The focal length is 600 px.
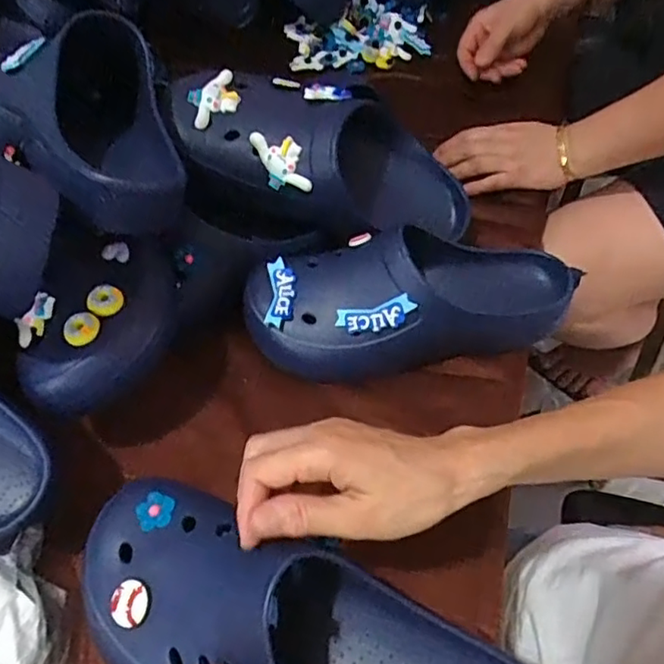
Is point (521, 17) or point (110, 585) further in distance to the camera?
point (521, 17)

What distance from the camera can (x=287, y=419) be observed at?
0.505 m

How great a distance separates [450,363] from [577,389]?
64.1cm

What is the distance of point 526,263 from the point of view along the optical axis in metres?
0.535

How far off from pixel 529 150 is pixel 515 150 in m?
0.016

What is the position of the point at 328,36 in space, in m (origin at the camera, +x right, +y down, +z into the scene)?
(-0.005, -0.421, 0.857)

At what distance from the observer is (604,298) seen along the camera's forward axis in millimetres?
669

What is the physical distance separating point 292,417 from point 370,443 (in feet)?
0.612

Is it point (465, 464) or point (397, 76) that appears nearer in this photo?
point (465, 464)

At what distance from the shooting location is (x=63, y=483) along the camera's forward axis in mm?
448

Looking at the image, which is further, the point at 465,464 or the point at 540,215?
the point at 540,215

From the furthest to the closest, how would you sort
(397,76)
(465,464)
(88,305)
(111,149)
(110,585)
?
(397,76)
(111,149)
(88,305)
(110,585)
(465,464)

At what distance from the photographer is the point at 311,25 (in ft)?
2.836

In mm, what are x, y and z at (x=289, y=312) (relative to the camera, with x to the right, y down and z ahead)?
(-35, -16, 491)

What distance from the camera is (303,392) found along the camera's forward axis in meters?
0.513

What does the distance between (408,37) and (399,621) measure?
2.536 feet

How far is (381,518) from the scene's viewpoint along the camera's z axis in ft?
1.041

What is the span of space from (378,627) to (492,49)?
66.8 cm

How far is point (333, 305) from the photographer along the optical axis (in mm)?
487

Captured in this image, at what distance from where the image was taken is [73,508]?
448 millimetres

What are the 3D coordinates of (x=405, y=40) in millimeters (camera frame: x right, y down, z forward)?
(104, -414, 855)

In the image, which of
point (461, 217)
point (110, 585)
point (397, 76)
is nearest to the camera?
point (110, 585)

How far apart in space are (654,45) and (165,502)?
2.924 ft
